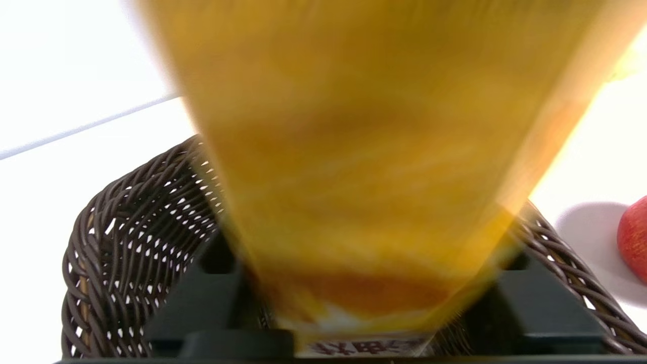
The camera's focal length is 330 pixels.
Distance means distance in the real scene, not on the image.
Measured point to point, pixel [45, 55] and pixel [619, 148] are 18.8 in apart.
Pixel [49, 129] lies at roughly 11.8 in from the camera.
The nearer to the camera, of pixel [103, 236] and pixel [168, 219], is pixel [103, 236].
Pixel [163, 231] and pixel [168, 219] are 0.3 in apart.
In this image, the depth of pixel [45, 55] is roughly 10.0 in.
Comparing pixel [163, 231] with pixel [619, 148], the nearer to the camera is pixel [163, 231].
